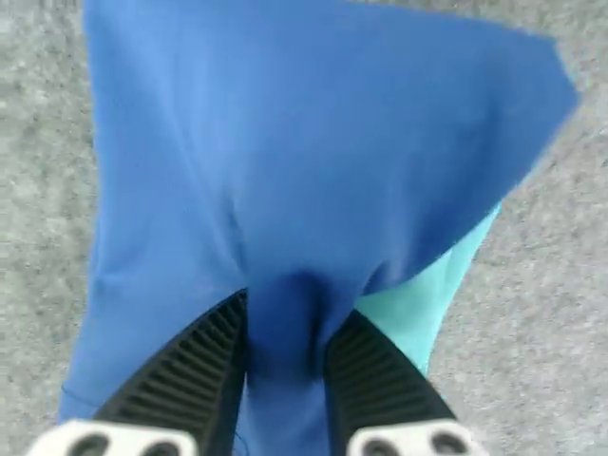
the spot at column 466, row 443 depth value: 0.074 meters.
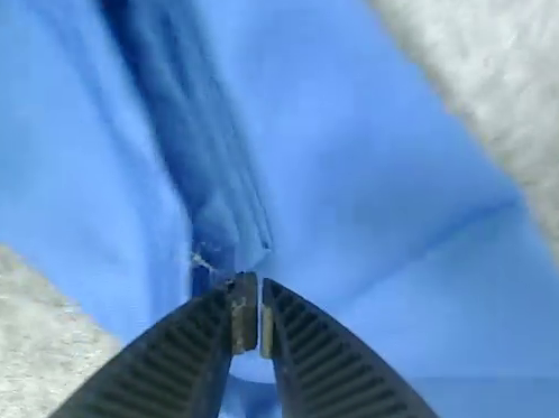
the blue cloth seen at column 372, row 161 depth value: 0.153 meters.
